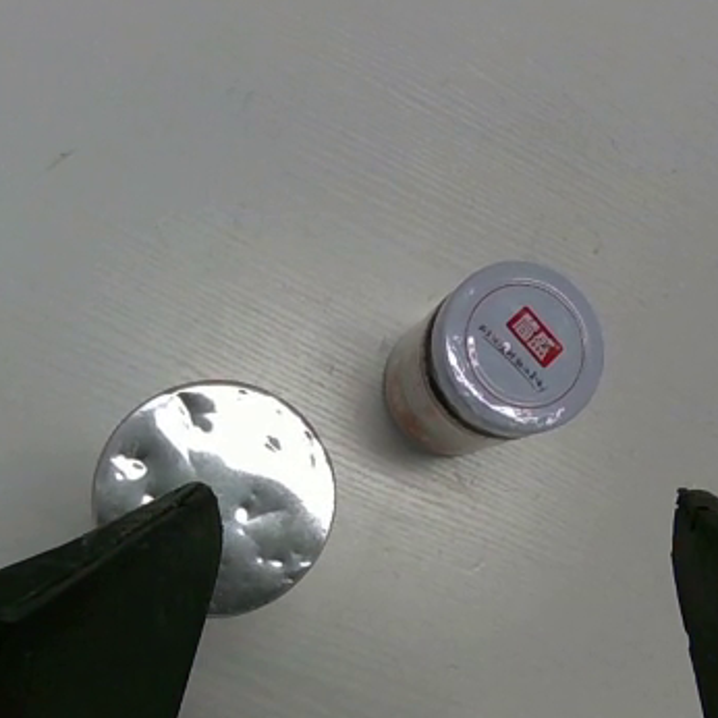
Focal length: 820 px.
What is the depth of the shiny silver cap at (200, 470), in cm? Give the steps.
Real size: about 5.6 cm
Edge pixels: (132, 415), (315, 562)
Size in pixels = sqrt((315 - 132)^2 + (562 - 415)^2) = 235 px
Depth = focal length * real size / size in pixels = 820 * 5.6 / 235 = 19.5 cm
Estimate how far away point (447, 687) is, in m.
0.35
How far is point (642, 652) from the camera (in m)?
0.38
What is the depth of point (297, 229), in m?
0.36
